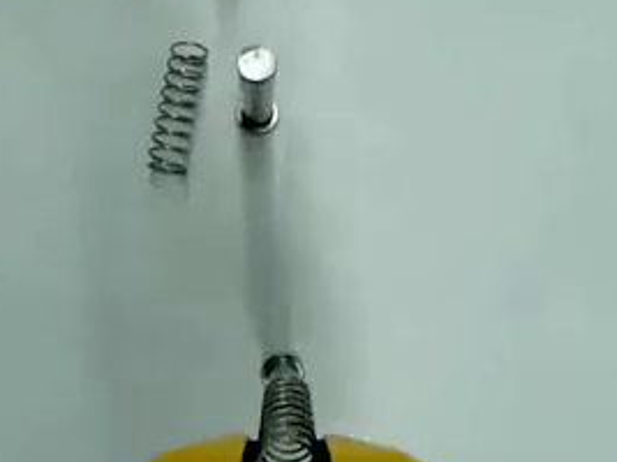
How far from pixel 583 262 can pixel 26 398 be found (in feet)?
0.84

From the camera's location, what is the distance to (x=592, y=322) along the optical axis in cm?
20.1

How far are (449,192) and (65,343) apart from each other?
0.17 metres

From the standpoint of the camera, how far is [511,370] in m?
0.20

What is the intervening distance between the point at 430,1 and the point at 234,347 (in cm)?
17.3

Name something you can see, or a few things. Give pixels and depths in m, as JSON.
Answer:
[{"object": "small coiled steel spring", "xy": [287, 423], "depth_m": 0.129}]

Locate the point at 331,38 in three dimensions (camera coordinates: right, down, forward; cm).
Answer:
(1.0, -8.1, 19.4)

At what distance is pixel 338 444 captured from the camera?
108 mm

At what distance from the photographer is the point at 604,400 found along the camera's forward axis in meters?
0.20

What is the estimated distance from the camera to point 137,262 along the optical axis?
0.18 metres

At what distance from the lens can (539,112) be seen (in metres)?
0.20

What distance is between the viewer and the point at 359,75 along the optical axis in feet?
0.64

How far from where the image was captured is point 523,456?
19.6 centimetres

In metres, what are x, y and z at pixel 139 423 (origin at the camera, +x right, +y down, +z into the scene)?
(-0.068, 0.080, 0.180)

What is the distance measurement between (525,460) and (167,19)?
0.843 feet
